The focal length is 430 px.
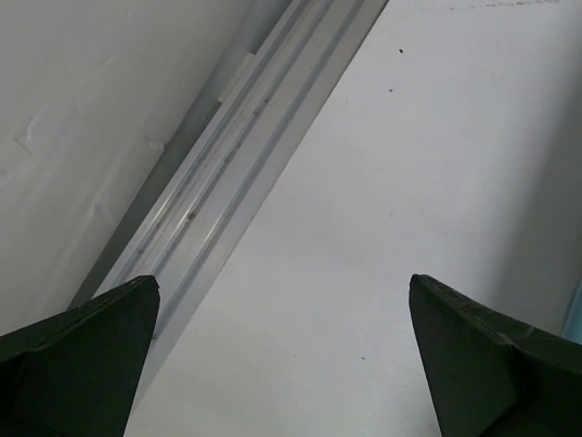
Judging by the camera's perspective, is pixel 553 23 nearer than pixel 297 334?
No

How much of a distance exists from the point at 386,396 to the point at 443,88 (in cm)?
27.9

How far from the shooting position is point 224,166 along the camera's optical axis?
406 millimetres

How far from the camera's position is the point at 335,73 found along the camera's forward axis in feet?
1.40

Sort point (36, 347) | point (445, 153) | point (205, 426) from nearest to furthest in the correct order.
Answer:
point (36, 347) < point (205, 426) < point (445, 153)

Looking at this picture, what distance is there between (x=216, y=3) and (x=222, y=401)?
1.263ft

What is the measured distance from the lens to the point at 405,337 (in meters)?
0.32

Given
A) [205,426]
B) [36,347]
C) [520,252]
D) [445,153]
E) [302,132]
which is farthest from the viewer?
[302,132]

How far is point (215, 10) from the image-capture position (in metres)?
0.45

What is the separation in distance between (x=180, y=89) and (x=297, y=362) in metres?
0.30

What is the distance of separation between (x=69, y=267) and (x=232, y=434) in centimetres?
21.9

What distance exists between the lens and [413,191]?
36.4 cm

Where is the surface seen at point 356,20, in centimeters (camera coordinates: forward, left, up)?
(45.1, -6.8, 20.8)

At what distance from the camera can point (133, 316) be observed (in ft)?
0.42

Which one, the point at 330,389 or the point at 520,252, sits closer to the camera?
the point at 330,389

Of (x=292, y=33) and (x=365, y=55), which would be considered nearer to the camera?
(x=365, y=55)

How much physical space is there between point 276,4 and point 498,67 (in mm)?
294

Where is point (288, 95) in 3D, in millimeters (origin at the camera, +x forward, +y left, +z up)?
(427, 2, 121)

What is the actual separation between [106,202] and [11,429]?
0.36 metres

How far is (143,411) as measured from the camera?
1.033 feet

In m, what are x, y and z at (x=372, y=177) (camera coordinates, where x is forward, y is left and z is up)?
(0.371, -0.071, 0.036)

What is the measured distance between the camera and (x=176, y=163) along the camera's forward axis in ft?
1.49

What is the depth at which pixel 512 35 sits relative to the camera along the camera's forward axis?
1.360 ft
